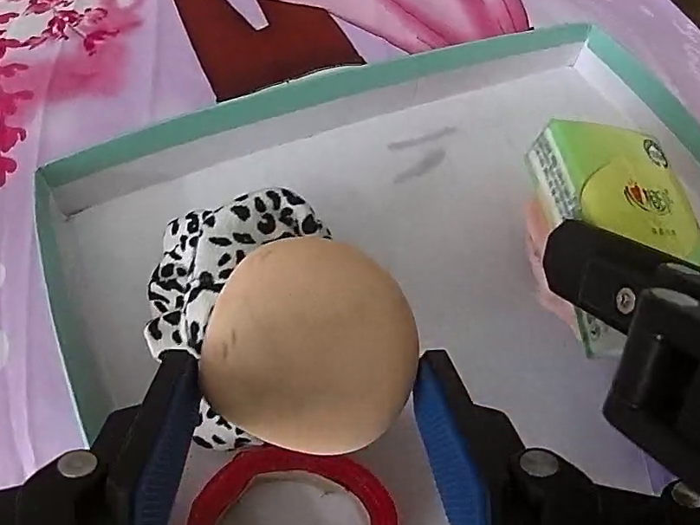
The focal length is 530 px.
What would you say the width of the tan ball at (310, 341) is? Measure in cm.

Roughly 4.6 cm.

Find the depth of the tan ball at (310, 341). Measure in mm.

Somewhere near 109 mm.

